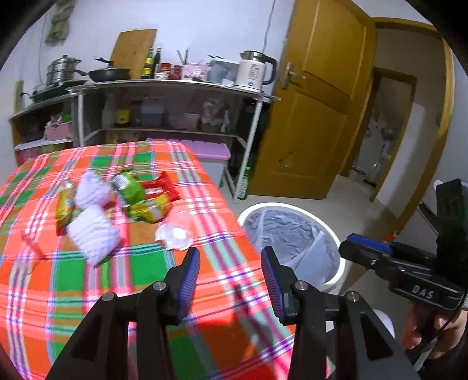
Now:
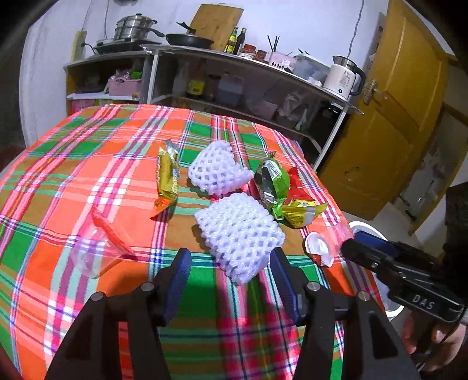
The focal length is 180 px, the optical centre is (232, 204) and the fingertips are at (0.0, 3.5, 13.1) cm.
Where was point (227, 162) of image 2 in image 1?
[93, 186]
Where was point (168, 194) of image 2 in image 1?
[59, 217]
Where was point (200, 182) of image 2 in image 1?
[79, 204]
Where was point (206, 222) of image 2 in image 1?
[71, 231]
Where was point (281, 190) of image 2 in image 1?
[133, 195]
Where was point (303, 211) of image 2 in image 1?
[147, 207]
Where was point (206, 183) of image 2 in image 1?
[82, 204]
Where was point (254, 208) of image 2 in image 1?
[94, 215]
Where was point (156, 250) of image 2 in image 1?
[56, 252]
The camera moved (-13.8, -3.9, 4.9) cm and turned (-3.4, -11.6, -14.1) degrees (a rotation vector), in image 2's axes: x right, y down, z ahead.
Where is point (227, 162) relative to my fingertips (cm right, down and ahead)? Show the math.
Same point in image 1: (93, 186)
Lens distortion: too large to triangulate
Depth ≈ 18.2 cm
Right of the camera = (x - centre x) · depth / focal length = (227 - 232) · 18.2 / 180 = -0.5 cm
Down from the camera = (y - centre y) · depth / focal length = (162 - 204) · 18.2 / 180 = -4.2 cm
From the fingertips = (right, down, depth) - fingertips = (-0.5, -4.2, 18.2) - (0.0, 3.5, 13.1) = (-0.5, -7.7, 5.1) cm
Between the fingers? no
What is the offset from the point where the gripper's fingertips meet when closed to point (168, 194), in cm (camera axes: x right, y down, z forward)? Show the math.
Same point in image 1: (59, 217)
Lens distortion: too large to triangulate
Depth ≈ 15.5 cm
Right of the camera ≈ -5.8 cm
Down from the camera ≈ -0.9 cm
From the fingertips = (right, down, depth) - fingertips = (-5.8, -0.9, 15.5) - (0.0, 3.5, 13.1) = (-5.8, -4.4, 2.4) cm
Between the fingers? no
